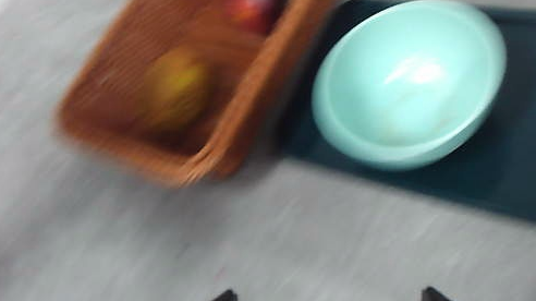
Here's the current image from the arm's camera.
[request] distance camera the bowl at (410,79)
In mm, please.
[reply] It's roughly 381 mm from the lens.
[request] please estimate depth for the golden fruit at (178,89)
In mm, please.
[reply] Maybe 425 mm.
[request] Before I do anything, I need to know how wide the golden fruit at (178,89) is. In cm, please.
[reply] About 8.1 cm, judging by the image.
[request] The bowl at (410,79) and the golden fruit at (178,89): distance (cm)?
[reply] roughly 19.8 cm
